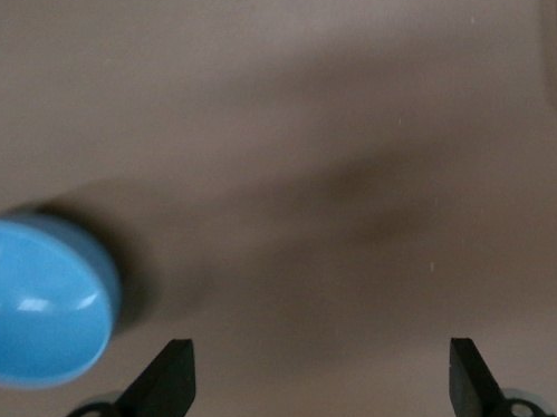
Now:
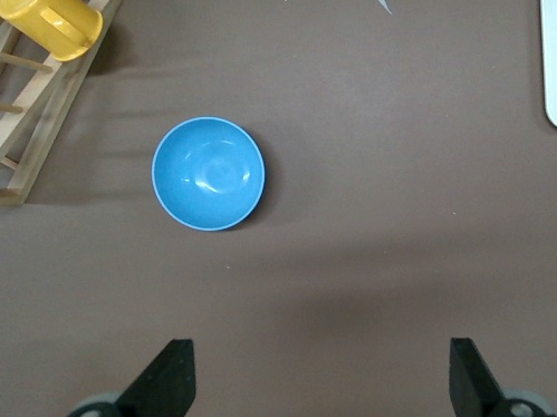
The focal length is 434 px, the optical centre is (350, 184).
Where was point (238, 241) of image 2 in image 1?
[121, 350]
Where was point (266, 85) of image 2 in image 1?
[78, 122]
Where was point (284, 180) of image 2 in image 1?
[159, 262]
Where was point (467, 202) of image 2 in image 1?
[449, 249]
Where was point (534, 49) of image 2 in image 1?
out of view
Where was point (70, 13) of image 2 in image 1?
out of view
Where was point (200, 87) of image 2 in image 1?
out of view
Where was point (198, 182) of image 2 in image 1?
[24, 293]
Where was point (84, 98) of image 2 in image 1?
out of view
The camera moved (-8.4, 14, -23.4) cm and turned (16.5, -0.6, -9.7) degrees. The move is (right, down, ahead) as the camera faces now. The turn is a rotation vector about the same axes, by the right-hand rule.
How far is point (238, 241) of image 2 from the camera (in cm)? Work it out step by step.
Match in image 1: (121, 350)
Lens distortion: small
With the camera's turn undone = (121, 350) rotated by (-16.5, 0.6, 9.7) degrees = (51, 463)
Disparity in y = 463 − 241 = 222 px
Pixels from centre = 463 − 184 = 279 px
Depth = (focal length × move down − pixels from centre × move ahead) / disparity = (434 × 14 − 279 × (-23.4)) / 222 = (6076 − (-6528.6)) / 222 = 12604.6 / 222 = 56.8 cm
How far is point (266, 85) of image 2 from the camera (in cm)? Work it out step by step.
Match in image 1: (78, 122)
Lens distortion: small
With the camera's turn undone = (78, 122) rotated by (-16.5, 0.6, 9.7) degrees = (92, 203)
Disparity in x = 92 − 266 = -174 px
Pixels from centre = 92 − 350 = -258 px
Depth = (focal length × move right − pixels from centre × move ahead) / disparity = (434 × (-8.4) − (-258) × (-23.4)) / (-174) = (-3645.6 − 6037.2) / (-174) = -9682.8 / (-174) = 55.6 cm
